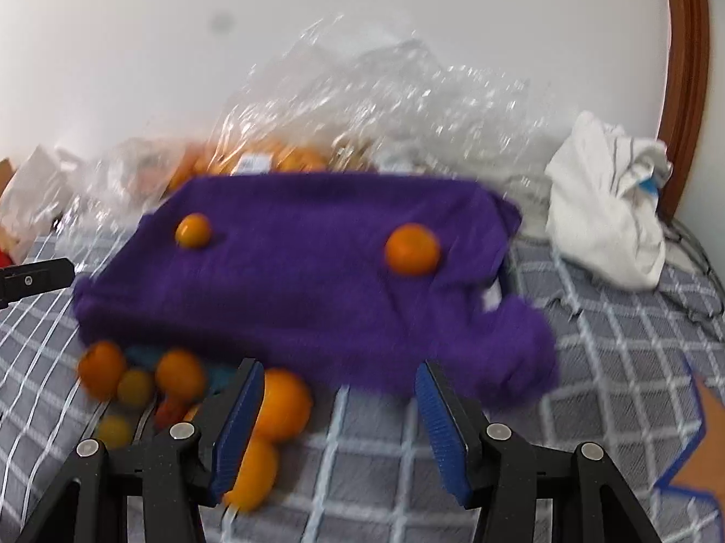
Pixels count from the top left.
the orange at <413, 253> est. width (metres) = 0.042
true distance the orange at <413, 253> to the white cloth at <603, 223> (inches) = 6.6
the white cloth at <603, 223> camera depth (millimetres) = 208
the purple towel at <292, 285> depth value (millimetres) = 263
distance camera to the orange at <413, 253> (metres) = 0.241
